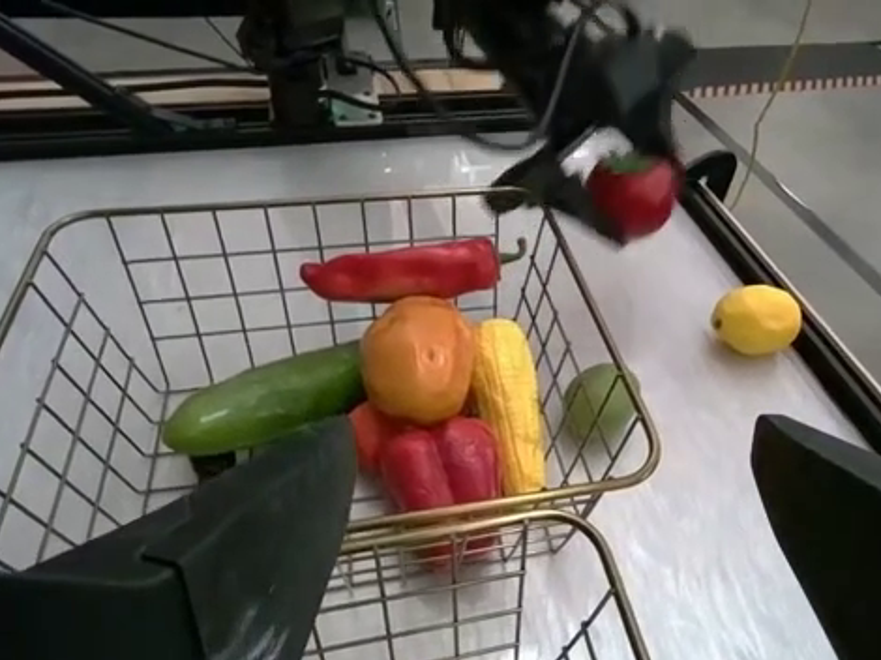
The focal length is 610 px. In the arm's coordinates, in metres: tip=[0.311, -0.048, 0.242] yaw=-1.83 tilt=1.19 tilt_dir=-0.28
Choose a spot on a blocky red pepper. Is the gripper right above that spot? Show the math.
Blocky red pepper: pixel (439, 462)
Where the gripper would land: below the picture
Error right in the picture ~ -0.031 m
Error up in the picture ~ 0.121 m
Picture right, in the arm's axes = (cos(yaw), sin(yaw)) = (cos(-1.83), sin(-1.83)) = (-0.256, -0.967)
Picture up, in the arm's axes = (-sin(yaw), cos(yaw)) = (0.967, -0.256)
Move = error right * picture right + error up * picture up = -0.031 * (-0.256, -0.967) + 0.121 * (0.967, -0.256) = (0.125, -0.001) m
Goal = tip + move = (0.311, -0.048) + (0.125, -0.001) = (0.436, -0.049) m
Distance to move = sqrt(0.125**2 + (-0.001)**2) = 0.125 m
Lined up (within 0.02 m)? 0.125 >= 0.02, so no
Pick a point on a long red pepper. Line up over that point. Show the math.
Long red pepper: pixel (443, 270)
Where the gripper would land: below the picture
Error right in the picture ~ -0.037 m
Error up in the picture ~ 0.231 m
Picture right, in the arm's axes = (cos(yaw), sin(yaw)) = (cos(-1.83), sin(-1.83)) = (-0.256, -0.967)
Picture up, in the arm's axes = (-sin(yaw), cos(yaw)) = (0.967, -0.256)
Move = error right * picture right + error up * picture up = -0.037 * (-0.256, -0.967) + 0.231 * (0.967, -0.256) = (0.233, -0.023) m
Goal = tip + move = (0.311, -0.048) + (0.233, -0.023) = (0.544, -0.071) m
Distance to move = sqrt(0.233**2 + (-0.023)**2) = 0.234 m
Already lined up (within 0.02 m)? 0.234 >= 0.02, so no
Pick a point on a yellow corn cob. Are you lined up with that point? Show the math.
Yellow corn cob: pixel (505, 375)
Where the gripper would land: below the picture
Error right in the picture ~ 0.003 m
Error up in the picture ~ 0.185 m
Picture right, in the arm's axes = (cos(yaw), sin(yaw)) = (cos(-1.83), sin(-1.83)) = (-0.256, -0.967)
Picture up, in the arm's axes = (-sin(yaw), cos(yaw)) = (0.967, -0.256)
Move = error right * picture right + error up * picture up = 0.003 * (-0.256, -0.967) + 0.185 * (0.967, -0.256) = (0.178, -0.050) m
Goal = tip + move = (0.311, -0.048) + (0.178, -0.050) = (0.489, -0.098) m
Distance to move = sqrt(0.178**2 + (-0.050)**2) = 0.185 m
Lined up (within 0.02 m)? 0.185 >= 0.02, so no
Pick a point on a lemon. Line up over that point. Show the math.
Lemon: pixel (756, 315)
Where the gripper would land: below the picture
Error right in the picture ~ 0.190 m
Error up in the picture ~ 0.276 m
Picture right, in the arm's axes = (cos(yaw), sin(yaw)) = (cos(-1.83), sin(-1.83)) = (-0.256, -0.967)
Picture up, in the arm's axes = (-sin(yaw), cos(yaw)) = (0.967, -0.256)
Move = error right * picture right + error up * picture up = 0.190 * (-0.256, -0.967) + 0.276 * (0.967, -0.256) = (0.218, -0.254) m
Goal = tip + move = (0.311, -0.048) + (0.218, -0.254) = (0.529, -0.302) m
Distance to move = sqrt(0.218**2 + (-0.254)**2) = 0.335 m
Already lined up (within 0.02 m)? 0.335 >= 0.02, so no
